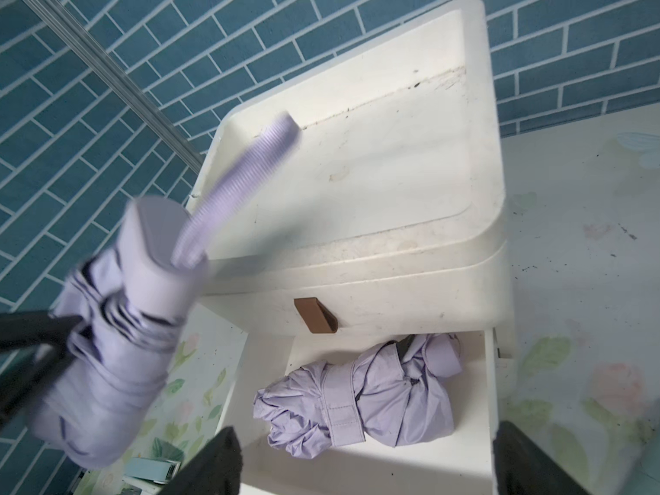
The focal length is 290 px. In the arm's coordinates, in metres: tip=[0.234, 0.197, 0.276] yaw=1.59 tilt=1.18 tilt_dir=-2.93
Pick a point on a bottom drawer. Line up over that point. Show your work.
Bottom drawer: at (396, 483)
Spot straight below the gripper: (476, 493)
Offset right in the image ≈ -0.054 m
Offset up in the image ≈ 0.002 m
Image right, in the arm's axes = (cos(yaw), sin(yaw)) = (cos(1.59), sin(1.59)) = (-0.019, 1.000)
Image up, in the arm's axes = (-sin(yaw), cos(yaw)) = (-1.000, -0.019)
Move = offset right * image right + offset up * image up = -0.054 * (-0.019, 1.000) + 0.002 * (-1.000, -0.019) = (-0.001, -0.054) m
Goal = tip + move = (0.234, 0.197) + (-0.001, -0.054) = (0.233, 0.143) m
Length of the move = sqrt((-0.001)^2 + (-0.054)^2) = 0.054 m
Lined up before moving (within 0.02 m)? 0.054 >= 0.02, so no
